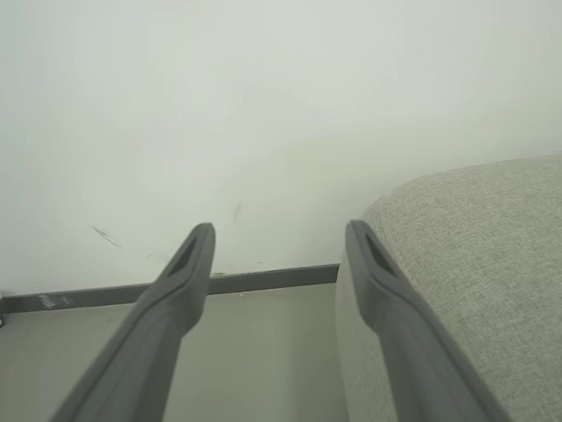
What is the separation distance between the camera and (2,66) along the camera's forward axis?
0.479 meters

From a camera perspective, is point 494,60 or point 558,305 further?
point 494,60

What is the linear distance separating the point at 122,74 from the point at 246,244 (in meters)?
0.348

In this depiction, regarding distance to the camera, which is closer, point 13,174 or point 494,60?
point 494,60

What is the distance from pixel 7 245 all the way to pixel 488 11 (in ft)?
2.964

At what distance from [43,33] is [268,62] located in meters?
0.314

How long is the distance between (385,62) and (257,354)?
504mm

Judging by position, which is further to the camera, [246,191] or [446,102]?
[246,191]

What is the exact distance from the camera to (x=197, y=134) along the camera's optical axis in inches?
21.13

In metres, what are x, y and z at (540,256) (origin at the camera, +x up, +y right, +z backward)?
(-0.026, 0.147, -0.190)

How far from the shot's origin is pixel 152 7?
0.450 m

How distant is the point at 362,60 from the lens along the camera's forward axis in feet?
1.602

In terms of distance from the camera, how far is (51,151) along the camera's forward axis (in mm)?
546

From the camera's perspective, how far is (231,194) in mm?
593

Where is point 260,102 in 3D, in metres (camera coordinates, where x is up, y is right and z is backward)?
(0.160, -0.032, -0.515)

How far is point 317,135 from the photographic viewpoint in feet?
1.778

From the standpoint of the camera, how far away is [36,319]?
0.695 m
